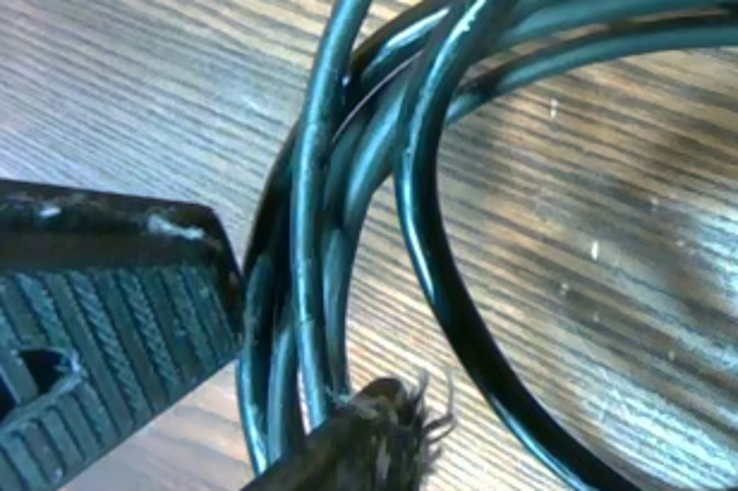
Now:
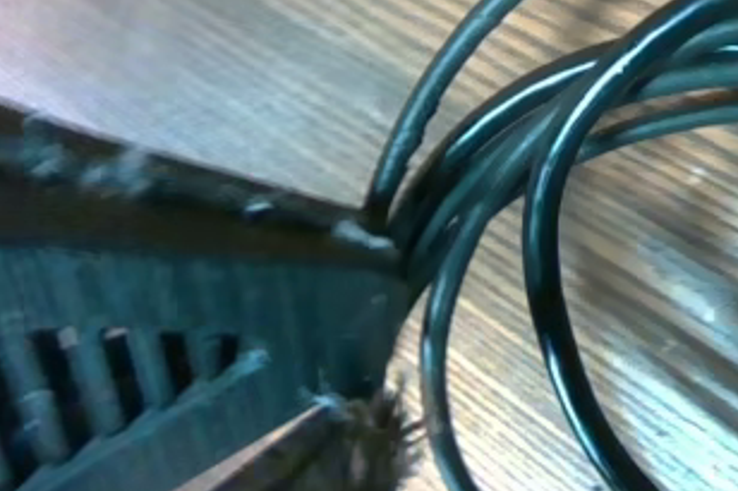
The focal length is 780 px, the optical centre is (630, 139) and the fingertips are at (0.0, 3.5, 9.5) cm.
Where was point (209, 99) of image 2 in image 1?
[96, 116]
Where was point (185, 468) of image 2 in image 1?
out of view
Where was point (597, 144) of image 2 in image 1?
[470, 99]
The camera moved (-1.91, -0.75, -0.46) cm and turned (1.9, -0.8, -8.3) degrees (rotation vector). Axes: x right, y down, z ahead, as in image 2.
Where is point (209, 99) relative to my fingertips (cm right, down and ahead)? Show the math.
Match in image 1: (96, 116)
Lens distortion: small
Without the rotation = (96, 116) rotated by (-1.9, 0.8, 8.3) degrees = (120, 67)
Parallax in x = 120 - 209 = -89 px
Pixels from centre = 120 - 630 = -510 px
Depth = (focal length · move right - pixels from centre · move ahead) / parallax = (780 · (-1.91) - (-510) · (-0.46)) / (-89) = (-1489.8 - 234.6) / (-89) = -1724.4 / (-89) = 19.4 cm
Right of the camera = (x - centre x) · depth / focal length = (209 - 630) · 19.4 / 780 = -10.5 cm
Down from the camera = (y - centre y) · depth / focal length = (99 - 139) · 19.4 / 780 = -1.0 cm
From the fingertips = (right, down, depth) - fingertips = (-10.5, -1.0, 19.4) - (0.0, 3.5, 9.5) = (-10.5, -4.5, 9.9) cm
Between the fingers? no
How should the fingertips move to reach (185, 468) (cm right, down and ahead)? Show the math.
Match in image 1: out of view, so can't triangulate
Estimated depth ≈ 8.2 cm
Right of the camera = (x - centre x) · depth / focal length = (185 - 630) · 8.2 / 780 = -4.7 cm
Down from the camera = (y - centre y) · depth / focal length = (468 - 139) · 8.2 / 780 = 3.5 cm
From the fingertips = (right, down, depth) - fingertips = (-4.7, 3.5, 8.2) - (0.0, 3.5, 9.5) = (-4.7, 0.0, -1.3) cm
Between the fingers? maybe
